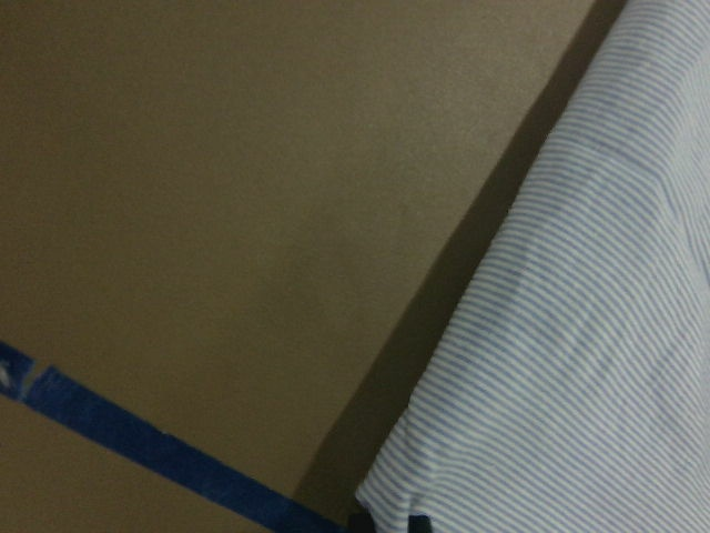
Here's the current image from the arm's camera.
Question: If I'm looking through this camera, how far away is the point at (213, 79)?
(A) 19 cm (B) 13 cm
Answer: (B)

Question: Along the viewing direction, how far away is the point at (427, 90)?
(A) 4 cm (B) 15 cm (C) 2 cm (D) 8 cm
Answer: (B)

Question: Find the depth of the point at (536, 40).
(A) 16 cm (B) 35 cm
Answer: (A)

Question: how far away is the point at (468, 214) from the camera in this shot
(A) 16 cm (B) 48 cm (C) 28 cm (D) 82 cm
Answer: (A)

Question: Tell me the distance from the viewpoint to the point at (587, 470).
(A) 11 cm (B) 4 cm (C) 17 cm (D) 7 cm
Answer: (C)

